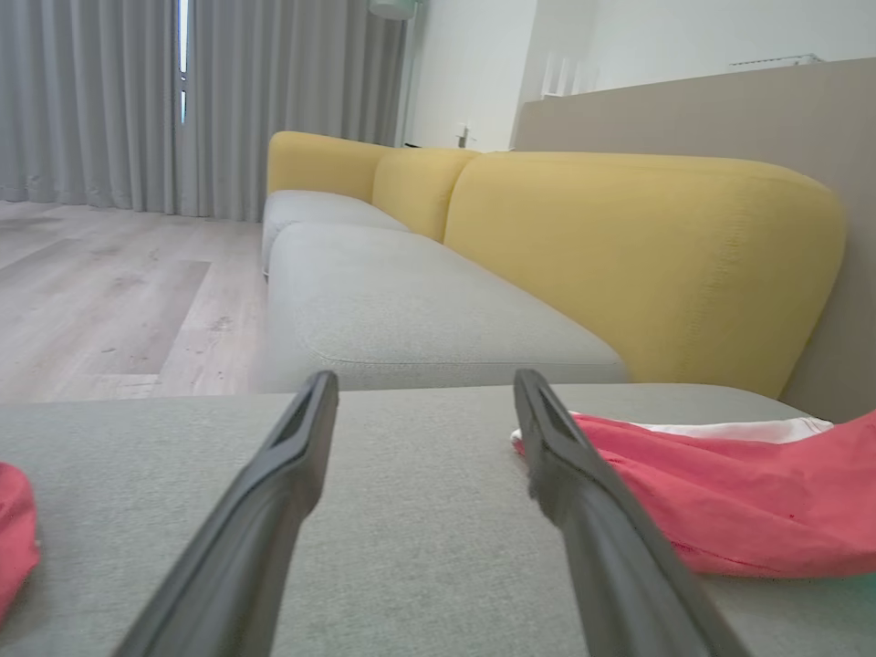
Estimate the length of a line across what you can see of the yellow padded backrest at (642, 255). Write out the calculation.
Real span ≈ 41.4 cm
Edges: (630, 371), (653, 156)
Span in pixels = √((653 - 630)² + (371 - 156)²) = 216 px
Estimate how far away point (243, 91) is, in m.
3.03
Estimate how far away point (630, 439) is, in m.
0.29
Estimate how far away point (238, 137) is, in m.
3.13
